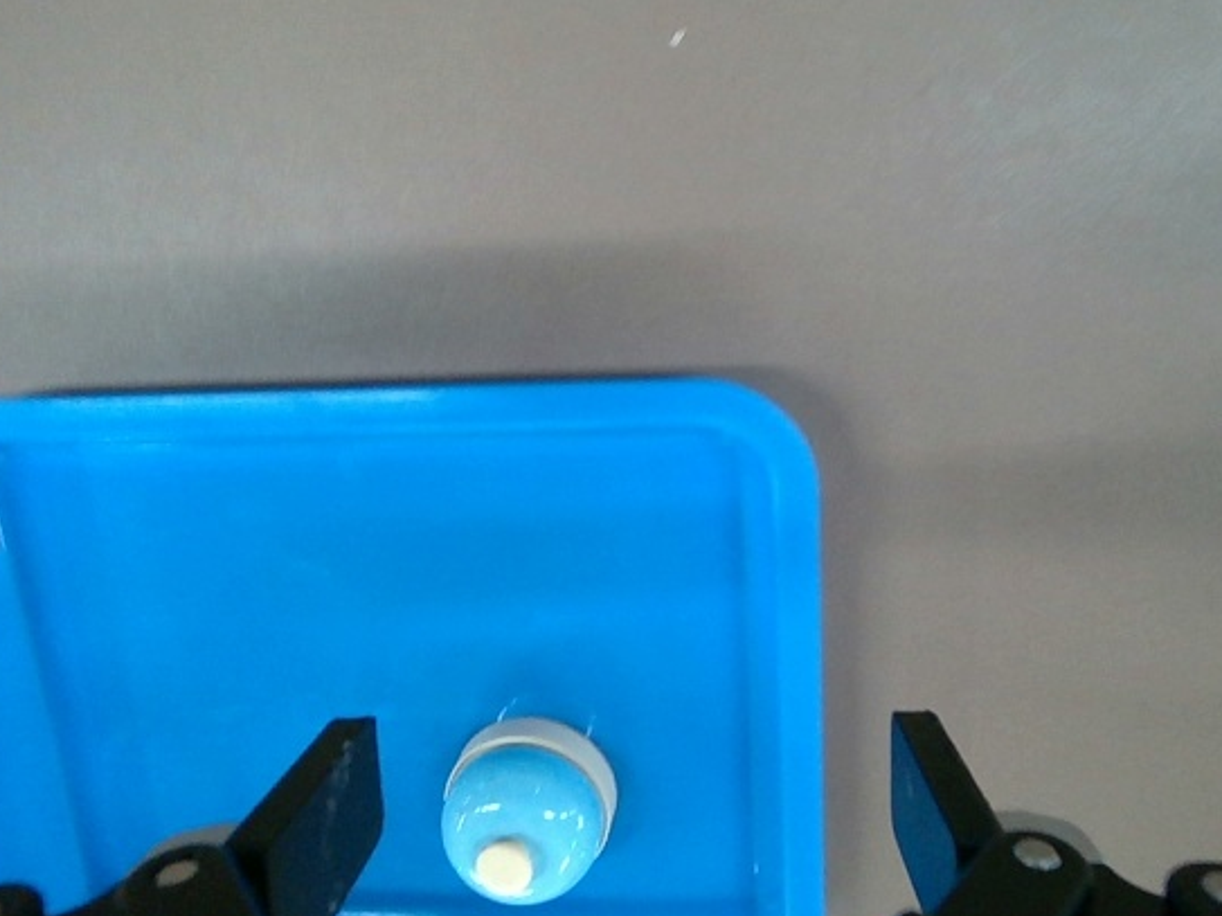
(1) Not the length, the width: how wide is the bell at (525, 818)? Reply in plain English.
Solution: Around 0.061 metres, I'd say.
